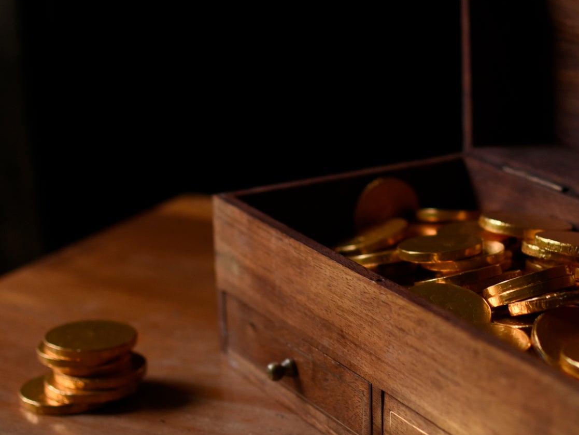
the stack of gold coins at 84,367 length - 5.2 cm
